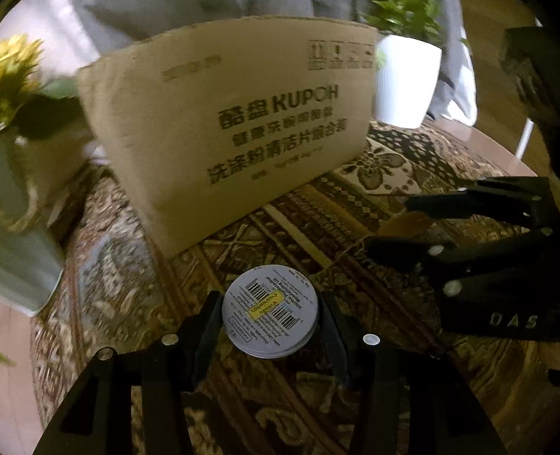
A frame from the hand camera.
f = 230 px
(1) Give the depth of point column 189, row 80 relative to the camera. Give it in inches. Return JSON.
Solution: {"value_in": 3.7}
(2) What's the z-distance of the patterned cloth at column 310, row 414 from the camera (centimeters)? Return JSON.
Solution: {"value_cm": 9.0}
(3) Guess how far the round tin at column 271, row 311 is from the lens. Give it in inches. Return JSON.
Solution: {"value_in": 4.1}
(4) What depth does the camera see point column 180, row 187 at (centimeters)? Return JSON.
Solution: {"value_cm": 13.2}
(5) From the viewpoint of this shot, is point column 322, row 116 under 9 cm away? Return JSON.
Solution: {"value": false}
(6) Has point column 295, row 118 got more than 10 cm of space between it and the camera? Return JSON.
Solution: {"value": true}
